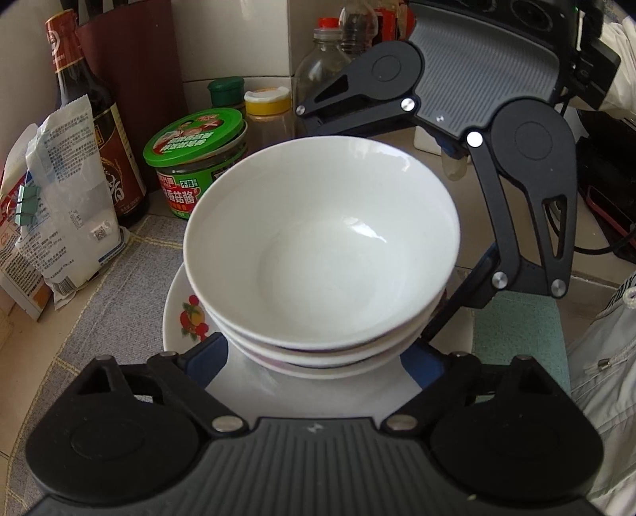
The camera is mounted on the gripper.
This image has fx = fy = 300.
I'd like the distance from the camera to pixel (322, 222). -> 0.153 metres
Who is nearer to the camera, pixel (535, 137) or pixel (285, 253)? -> Pixel (535, 137)
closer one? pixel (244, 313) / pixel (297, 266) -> Pixel (244, 313)
